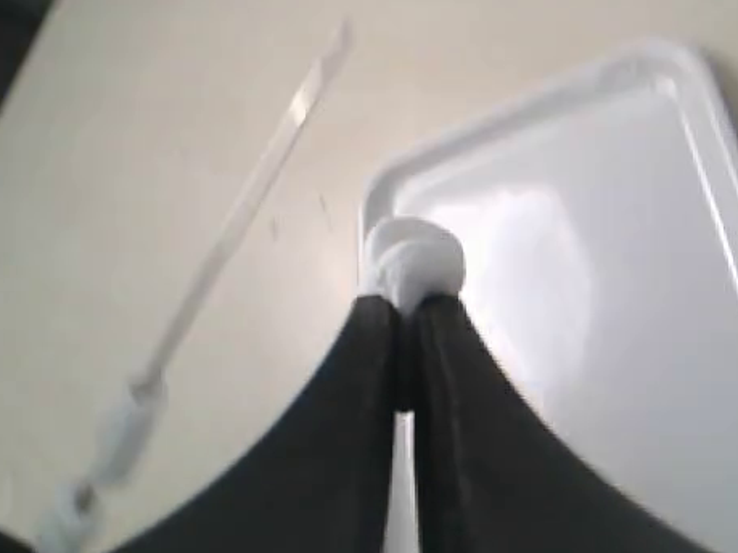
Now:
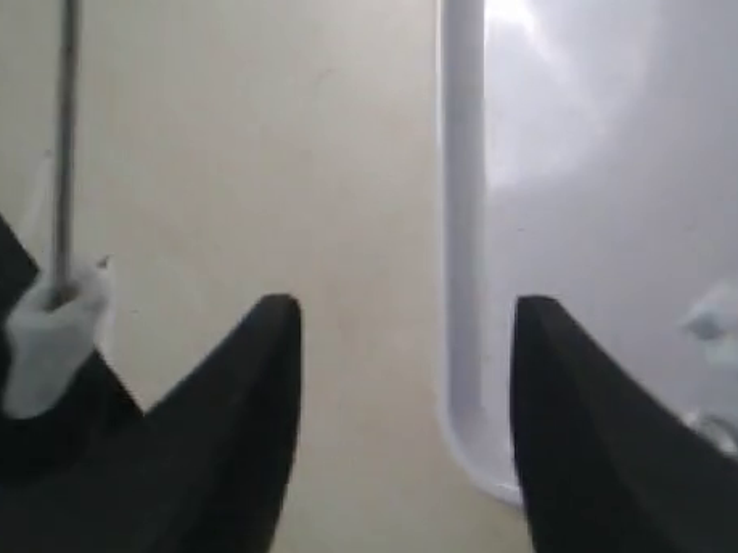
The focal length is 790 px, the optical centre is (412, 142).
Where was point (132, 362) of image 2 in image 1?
out of view
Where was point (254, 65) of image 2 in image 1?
[219, 376]
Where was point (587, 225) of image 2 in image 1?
hidden
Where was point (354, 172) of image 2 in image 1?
hidden
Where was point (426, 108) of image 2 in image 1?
hidden
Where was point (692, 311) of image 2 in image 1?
hidden
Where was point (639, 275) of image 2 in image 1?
hidden
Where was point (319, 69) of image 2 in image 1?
[274, 371]
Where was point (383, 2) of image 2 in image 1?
[324, 303]
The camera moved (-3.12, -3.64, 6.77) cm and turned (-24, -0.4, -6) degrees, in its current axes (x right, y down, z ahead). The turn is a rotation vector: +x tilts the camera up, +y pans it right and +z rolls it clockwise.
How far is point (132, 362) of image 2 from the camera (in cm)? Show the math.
In image 1: out of view, so can't triangulate
Depth by eye ≈ 47.3 cm
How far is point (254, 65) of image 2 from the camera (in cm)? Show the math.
In image 1: (219, 376)
Lens distortion: small
Without the rotation = (219, 376) rotated by (24, 0.4, 6) degrees = (225, 18)
Shift in y = 18 − 65 = -47 px
Pixels from centre = 18 − 142 = -124 px
Depth = (focal length × move down − pixels from centre × move ahead) ÷ shift = (790 × (-3.64) − (-124) × 6.77) ÷ (-47) = (-2875.6 − (-839.48)) ÷ (-47) = -2036.12 ÷ (-47) = 43.3 cm
